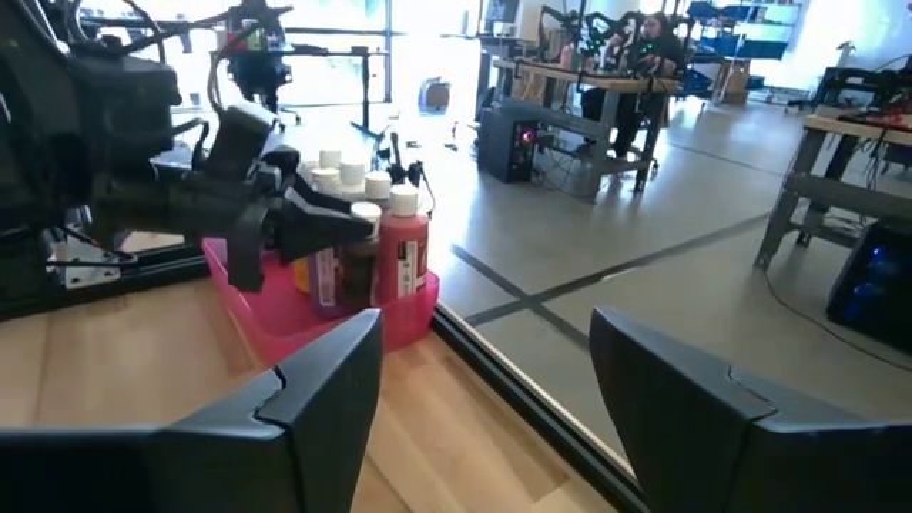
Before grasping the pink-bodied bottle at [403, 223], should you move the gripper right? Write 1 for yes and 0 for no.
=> 0
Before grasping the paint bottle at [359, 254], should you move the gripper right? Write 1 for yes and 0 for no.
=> 0
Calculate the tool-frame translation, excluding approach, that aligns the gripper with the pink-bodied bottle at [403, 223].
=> You'd move 5.8 centimetres left and 7.4 centimetres down.
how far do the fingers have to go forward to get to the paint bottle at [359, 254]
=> Roughly 36.3 centimetres ahead of the tips.
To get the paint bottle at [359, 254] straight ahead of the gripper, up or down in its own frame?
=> Shift down.
